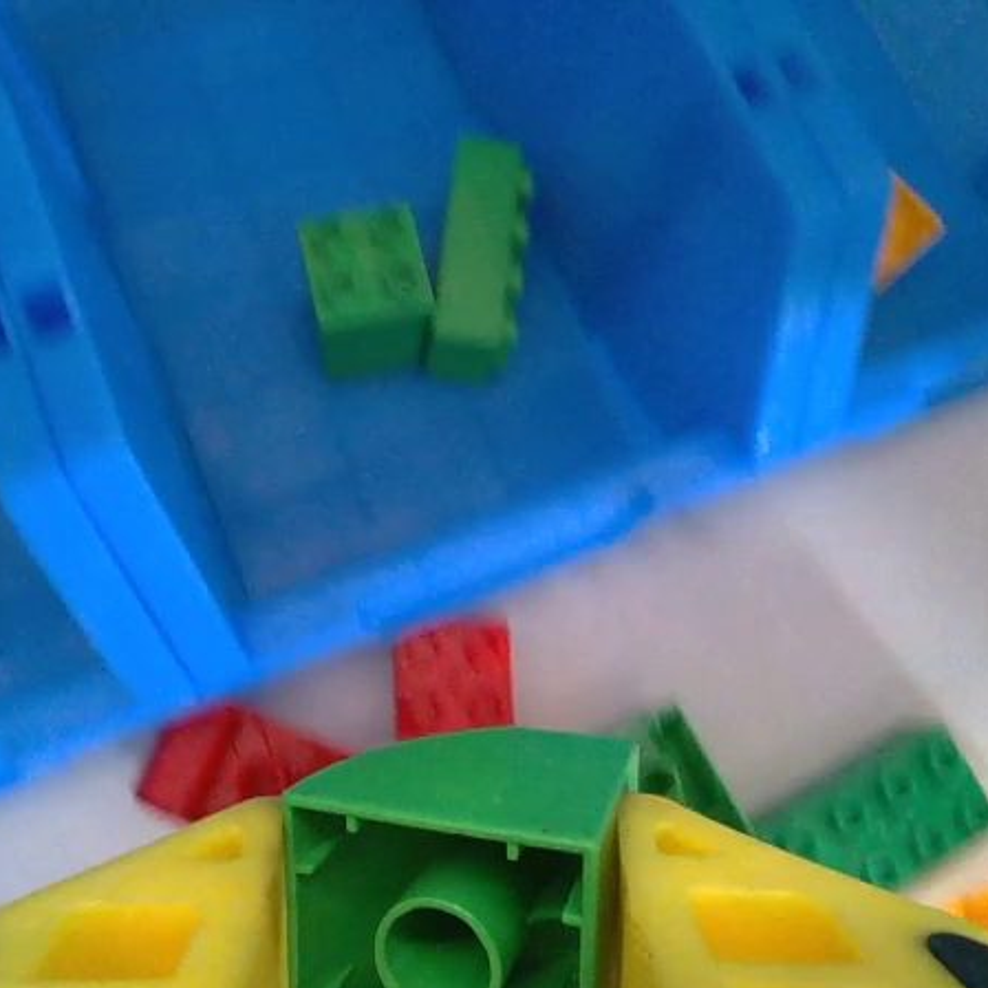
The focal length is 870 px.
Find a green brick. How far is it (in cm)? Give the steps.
Position in the image: (488, 226)
Edge pixels: (468, 380), (498, 141)
Size in the image = √((498 − 468)² + (380 − 141)²) = 241 px
Actual size ≈ 6.9 cm
Depth = focal length × actual size ÷ size in the image = 870 × 6.9 ÷ 241 = 24.9 cm
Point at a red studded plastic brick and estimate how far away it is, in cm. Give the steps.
Position in the image: (453, 667)
Edge pixels: (396, 682), (511, 675)
Size in the image = √((511 − 396)² + (682 − 675)²) = 115 px
Actual size ≈ 3.1 cm
Depth = focal length × actual size ÷ size in the image = 870 × 3.1 ÷ 115 = 23.5 cm
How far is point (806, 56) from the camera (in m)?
0.173
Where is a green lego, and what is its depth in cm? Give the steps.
Position in the image: (371, 287)
Edge pixels: (355, 212), (387, 370)
Size in the image = √((387 − 355)² + (370 − 212)²) = 161 px
Actual size ≈ 4.6 cm
Depth = focal length × actual size ÷ size in the image = 870 × 4.6 ÷ 161 = 24.9 cm
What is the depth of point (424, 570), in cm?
20.0
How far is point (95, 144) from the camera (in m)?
0.275
